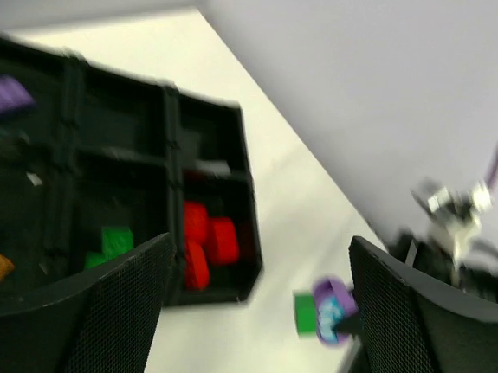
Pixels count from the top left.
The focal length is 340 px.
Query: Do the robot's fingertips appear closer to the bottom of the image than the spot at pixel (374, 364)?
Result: no
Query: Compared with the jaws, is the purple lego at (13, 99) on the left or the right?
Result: left
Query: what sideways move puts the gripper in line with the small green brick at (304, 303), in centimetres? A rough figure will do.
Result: 4 to the right
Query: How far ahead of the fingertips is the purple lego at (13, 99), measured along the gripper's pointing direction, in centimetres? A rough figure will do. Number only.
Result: 26
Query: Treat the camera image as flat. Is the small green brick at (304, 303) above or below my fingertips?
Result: below
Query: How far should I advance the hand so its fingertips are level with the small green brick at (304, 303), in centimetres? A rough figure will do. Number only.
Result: 6
